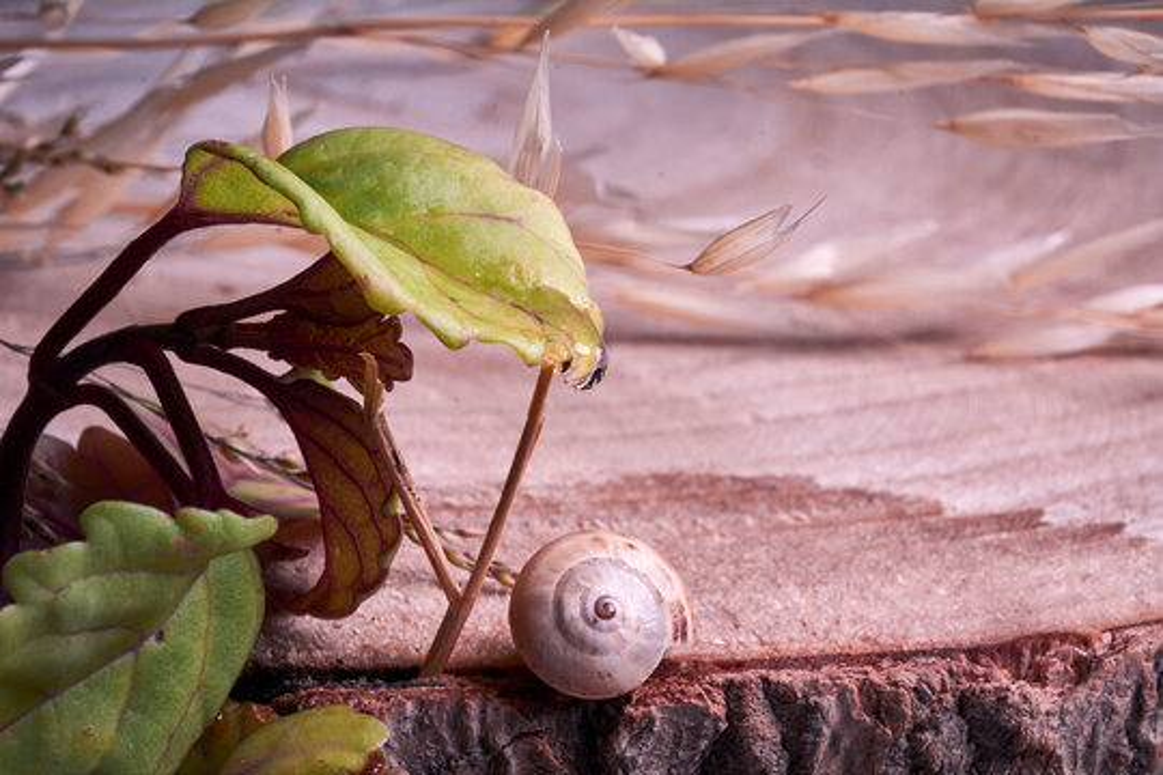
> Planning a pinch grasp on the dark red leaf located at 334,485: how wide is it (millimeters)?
14 mm
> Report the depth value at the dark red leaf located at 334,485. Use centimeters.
16.6 cm
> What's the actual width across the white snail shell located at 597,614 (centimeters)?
1.4 cm
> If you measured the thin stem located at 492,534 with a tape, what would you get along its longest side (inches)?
1.1 in
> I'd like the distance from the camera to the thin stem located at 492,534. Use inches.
6.7 in
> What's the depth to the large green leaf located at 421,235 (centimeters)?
14.6 cm
